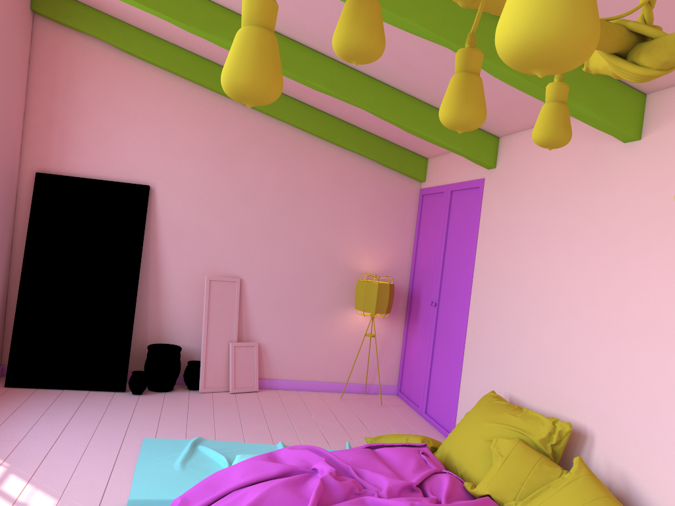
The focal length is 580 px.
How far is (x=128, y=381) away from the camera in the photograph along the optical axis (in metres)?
6.52

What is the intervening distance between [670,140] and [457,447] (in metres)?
2.43

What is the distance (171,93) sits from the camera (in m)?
6.47

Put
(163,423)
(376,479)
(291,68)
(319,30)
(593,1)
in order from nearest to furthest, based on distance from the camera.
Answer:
(593,1) → (376,479) → (319,30) → (291,68) → (163,423)

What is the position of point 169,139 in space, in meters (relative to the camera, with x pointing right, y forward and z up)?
(-1.86, 6.50, 1.34)

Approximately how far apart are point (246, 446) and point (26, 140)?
3.98m

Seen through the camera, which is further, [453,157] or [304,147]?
[304,147]

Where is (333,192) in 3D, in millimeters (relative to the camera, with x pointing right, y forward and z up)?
(-43, 6949, 805)

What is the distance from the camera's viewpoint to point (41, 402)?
553cm

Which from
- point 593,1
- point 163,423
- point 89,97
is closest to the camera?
point 593,1

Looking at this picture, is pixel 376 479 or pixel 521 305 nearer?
pixel 376 479

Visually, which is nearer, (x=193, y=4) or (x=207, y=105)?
(x=193, y=4)

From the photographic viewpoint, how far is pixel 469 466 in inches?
157

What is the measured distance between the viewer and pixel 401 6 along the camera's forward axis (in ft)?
10.5

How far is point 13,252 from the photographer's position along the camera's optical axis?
244 inches

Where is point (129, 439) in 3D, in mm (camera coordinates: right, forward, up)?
(-1722, 4839, -1491)

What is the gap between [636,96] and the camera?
11.7 feet

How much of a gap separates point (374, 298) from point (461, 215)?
1372 mm

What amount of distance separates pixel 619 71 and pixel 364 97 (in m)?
3.55

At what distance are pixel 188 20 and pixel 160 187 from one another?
226 centimetres

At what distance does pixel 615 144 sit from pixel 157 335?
197 inches

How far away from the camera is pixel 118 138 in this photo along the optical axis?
637 centimetres

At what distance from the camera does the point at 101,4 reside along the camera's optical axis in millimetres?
5919
